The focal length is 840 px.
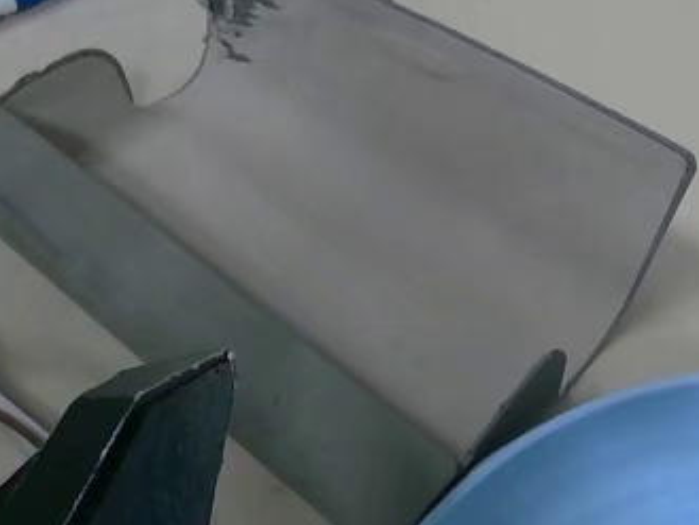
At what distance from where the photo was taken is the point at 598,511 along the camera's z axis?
5.39 inches

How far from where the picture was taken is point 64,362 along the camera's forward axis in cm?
16.4

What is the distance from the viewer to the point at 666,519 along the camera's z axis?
0.138 metres

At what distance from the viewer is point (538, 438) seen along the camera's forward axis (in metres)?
0.128

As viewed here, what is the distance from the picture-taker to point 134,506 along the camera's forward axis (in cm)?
6.8

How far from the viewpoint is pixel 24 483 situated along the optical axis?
0.208 ft
